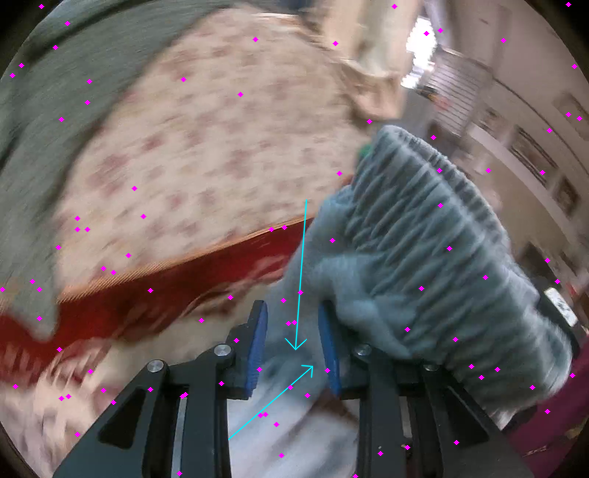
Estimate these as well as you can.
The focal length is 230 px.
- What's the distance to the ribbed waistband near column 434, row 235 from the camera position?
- About 67 millimeters.
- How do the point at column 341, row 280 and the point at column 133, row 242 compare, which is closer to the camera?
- The point at column 341, row 280.
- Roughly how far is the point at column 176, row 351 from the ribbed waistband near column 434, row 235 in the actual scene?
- About 318 millimeters.
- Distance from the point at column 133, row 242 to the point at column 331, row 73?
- About 683 millimeters.
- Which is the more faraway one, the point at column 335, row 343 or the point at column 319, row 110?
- The point at column 319, row 110.
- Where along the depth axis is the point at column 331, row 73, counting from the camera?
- About 534 millimeters.
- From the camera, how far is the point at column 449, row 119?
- About 1612 millimeters.
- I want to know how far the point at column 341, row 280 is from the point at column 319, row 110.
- About 632 millimeters.
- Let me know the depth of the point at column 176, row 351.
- About 257 millimeters.
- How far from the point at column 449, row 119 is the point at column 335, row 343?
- About 2576 millimeters.
